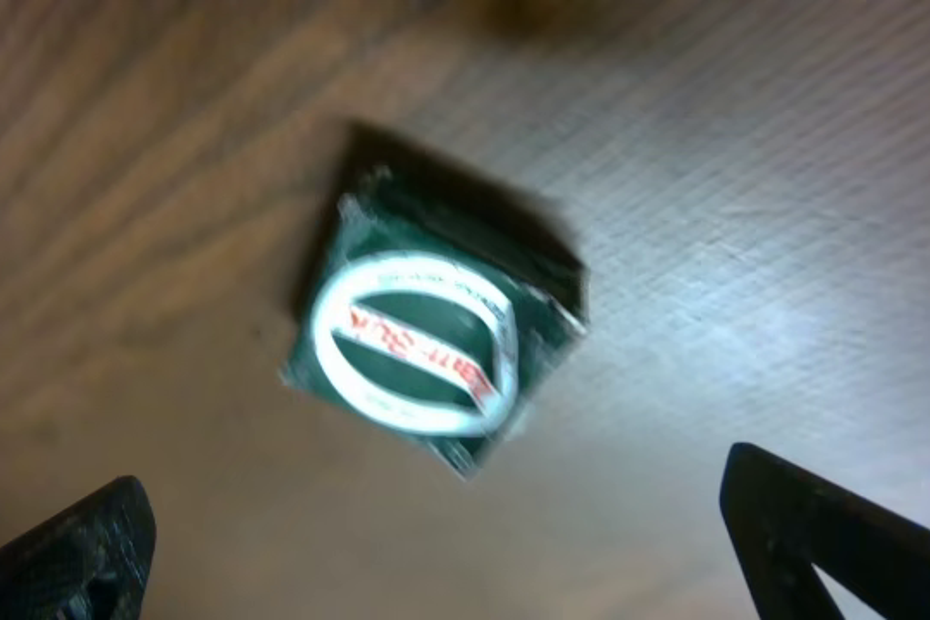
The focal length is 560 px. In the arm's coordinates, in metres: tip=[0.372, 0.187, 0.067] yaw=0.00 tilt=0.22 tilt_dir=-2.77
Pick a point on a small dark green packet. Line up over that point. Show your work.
Small dark green packet: at (446, 317)
Spot straight below the gripper: (461, 355)
Gap right in the picture ≈ -0.004 m
Gap up in the picture ≈ 0.011 m
Picture right, in the arm's axes = (cos(yaw), sin(yaw)) = (cos(0.00), sin(0.00)) = (1.000, 0.000)
Picture up, in the arm's axes = (-sin(yaw), cos(yaw)) = (0.000, 1.000)
Move = gap right * picture right + gap up * picture up = -0.004 * (1.000, 0.000) + 0.011 * (0.000, 1.000) = (-0.004, 0.011) m
New position = tip + move = (0.372, 0.187) + (-0.004, 0.011) = (0.368, 0.198) m
Length of the move = sqrt((-0.004)^2 + 0.011^2) = 0.012 m
Already lined up (within 0.02 m)? 0.012 < 0.02, so yes
